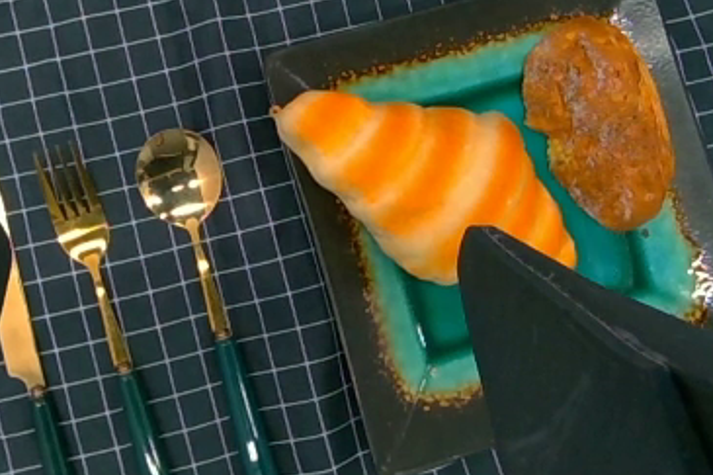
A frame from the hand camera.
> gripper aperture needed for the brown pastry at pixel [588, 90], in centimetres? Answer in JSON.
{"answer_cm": 5.7}
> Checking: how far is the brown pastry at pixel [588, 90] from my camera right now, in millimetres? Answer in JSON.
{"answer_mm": 363}
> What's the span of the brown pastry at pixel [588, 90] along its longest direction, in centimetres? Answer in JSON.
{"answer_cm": 10.2}
